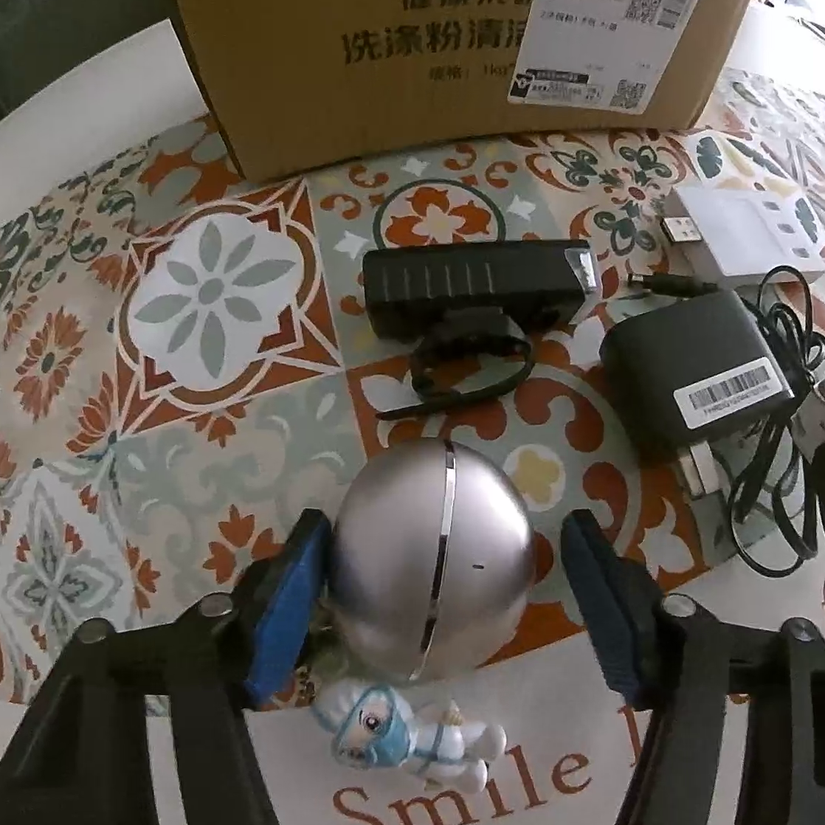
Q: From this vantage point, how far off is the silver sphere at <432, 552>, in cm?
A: Around 9.9 centimeters
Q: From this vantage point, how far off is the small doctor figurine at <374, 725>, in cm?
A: Around 8.9 centimeters
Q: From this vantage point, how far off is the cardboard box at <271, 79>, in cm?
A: Around 12.3 centimeters
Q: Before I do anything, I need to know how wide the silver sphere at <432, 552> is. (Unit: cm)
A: Around 5.0 centimeters
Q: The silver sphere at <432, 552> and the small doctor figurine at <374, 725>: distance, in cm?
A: Around 4.8 centimeters
